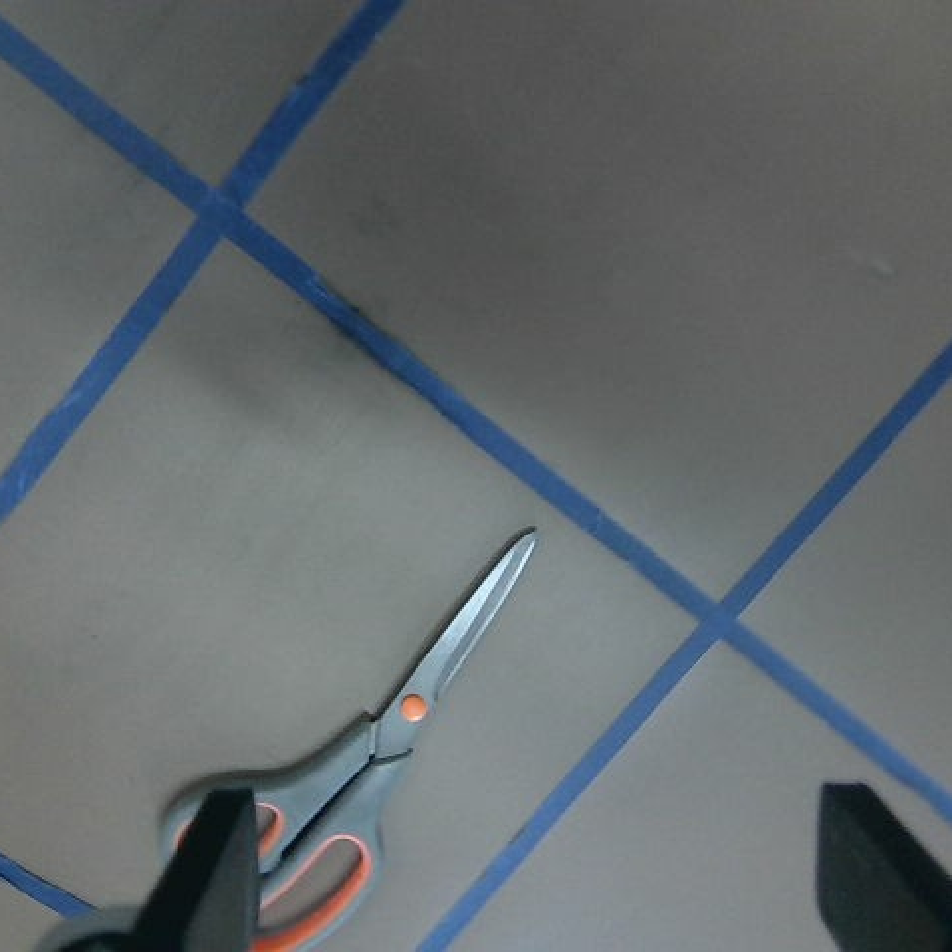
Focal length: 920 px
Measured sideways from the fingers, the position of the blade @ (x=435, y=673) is 2.2 centimetres to the left.
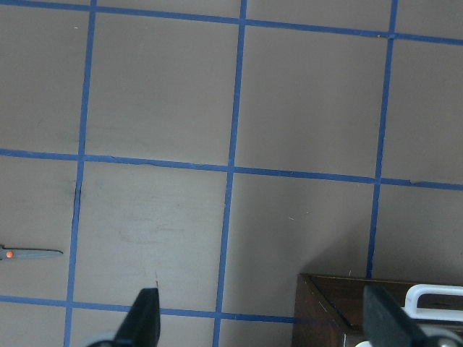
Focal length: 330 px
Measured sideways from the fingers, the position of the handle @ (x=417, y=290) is 19.9 centimetres to the right.
